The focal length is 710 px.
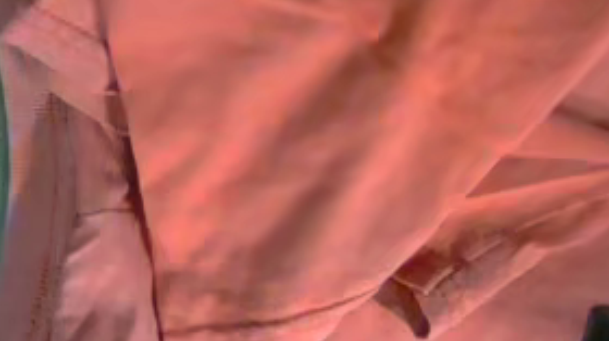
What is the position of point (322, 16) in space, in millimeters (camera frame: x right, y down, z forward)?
(6, -49, 223)

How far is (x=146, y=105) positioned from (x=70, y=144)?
0.031 meters

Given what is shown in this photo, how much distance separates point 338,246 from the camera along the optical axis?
0.245m

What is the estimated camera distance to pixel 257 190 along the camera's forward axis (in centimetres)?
23.8

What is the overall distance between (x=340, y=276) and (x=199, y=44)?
0.093 metres

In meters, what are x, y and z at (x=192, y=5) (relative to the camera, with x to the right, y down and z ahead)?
(-0.035, -0.051, 0.212)

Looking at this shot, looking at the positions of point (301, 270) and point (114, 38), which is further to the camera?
point (301, 270)

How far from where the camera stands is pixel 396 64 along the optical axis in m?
0.234

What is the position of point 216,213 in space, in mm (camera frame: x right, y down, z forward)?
(-30, 14, 239)

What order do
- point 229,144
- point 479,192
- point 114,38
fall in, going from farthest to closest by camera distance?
1. point 479,192
2. point 229,144
3. point 114,38

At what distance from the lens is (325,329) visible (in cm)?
25.2

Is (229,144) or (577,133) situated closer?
(229,144)

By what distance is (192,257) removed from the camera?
239mm

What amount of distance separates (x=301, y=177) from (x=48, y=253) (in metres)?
0.090

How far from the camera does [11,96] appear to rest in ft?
0.741

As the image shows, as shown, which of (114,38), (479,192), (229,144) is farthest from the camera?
(479,192)

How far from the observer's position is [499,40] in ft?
0.803

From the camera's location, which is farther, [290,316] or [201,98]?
[290,316]

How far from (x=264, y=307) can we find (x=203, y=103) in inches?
2.84

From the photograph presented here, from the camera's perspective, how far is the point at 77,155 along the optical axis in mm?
228

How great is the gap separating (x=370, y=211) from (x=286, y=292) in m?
0.039

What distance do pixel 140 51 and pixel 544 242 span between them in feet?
0.520

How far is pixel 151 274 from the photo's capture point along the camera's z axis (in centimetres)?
23.0
